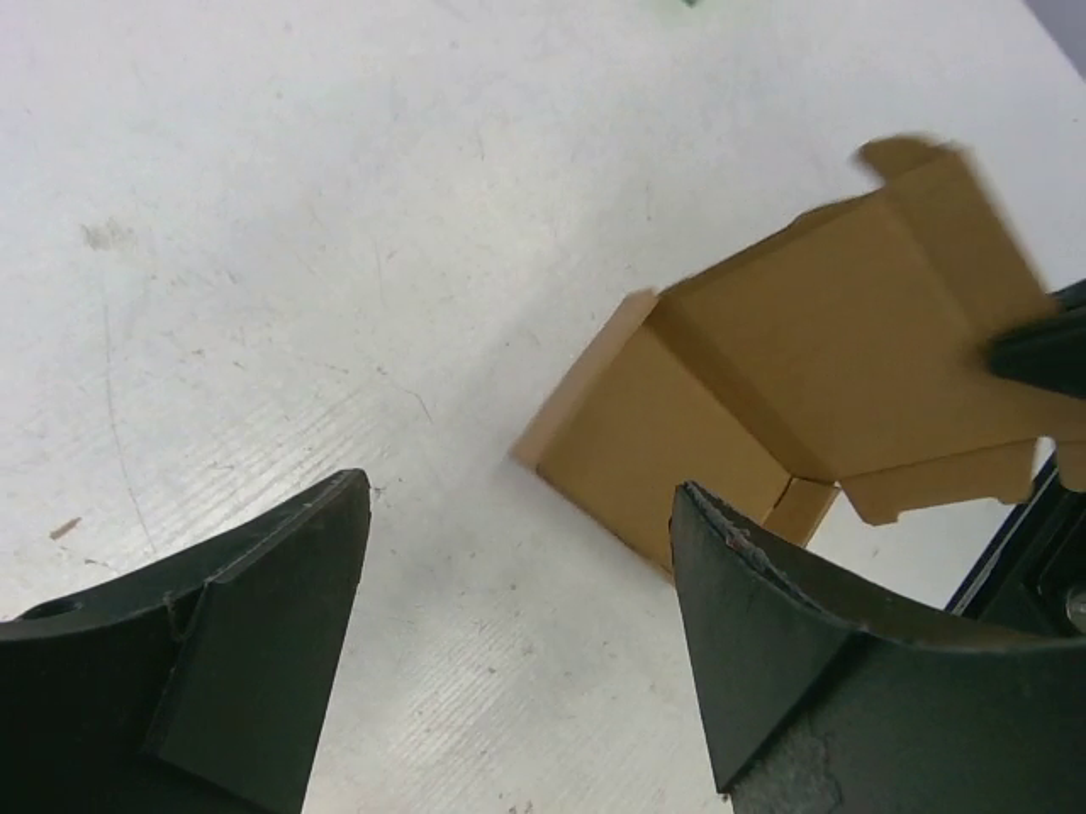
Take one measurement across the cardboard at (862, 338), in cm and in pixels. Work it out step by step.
Physical size ≈ 20.9 cm
Edge pixels: (549, 400), (1053, 301)
Apparent size = sqrt((1053 - 549)^2 + (400 - 301)^2) = 514 px
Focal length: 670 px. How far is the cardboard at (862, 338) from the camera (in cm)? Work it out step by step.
Distance = focal length * physical size / apparent size = 670 * 20.9 / 514 = 27.2 cm
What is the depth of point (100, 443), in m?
0.282
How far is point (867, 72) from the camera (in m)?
0.447
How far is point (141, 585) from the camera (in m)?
0.084
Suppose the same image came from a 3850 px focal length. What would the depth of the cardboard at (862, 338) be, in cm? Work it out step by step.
Distance = focal length * physical size / apparent size = 3850 * 20.9 / 514 = 156.5 cm
